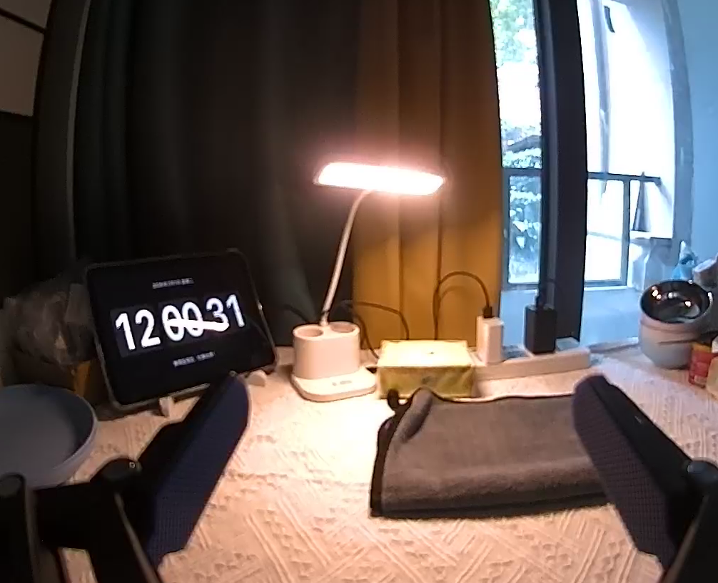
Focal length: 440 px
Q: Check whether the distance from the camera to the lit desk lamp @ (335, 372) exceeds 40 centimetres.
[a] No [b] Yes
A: [b]
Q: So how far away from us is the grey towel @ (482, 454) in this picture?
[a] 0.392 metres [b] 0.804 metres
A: [a]
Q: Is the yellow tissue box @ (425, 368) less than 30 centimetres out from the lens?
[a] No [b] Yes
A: [a]
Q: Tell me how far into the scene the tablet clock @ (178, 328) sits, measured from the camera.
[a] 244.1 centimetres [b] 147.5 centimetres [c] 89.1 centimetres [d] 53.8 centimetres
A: [d]
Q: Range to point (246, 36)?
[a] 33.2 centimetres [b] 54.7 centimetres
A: [b]
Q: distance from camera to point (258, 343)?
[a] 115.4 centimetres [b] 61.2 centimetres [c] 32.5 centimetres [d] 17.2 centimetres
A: [b]
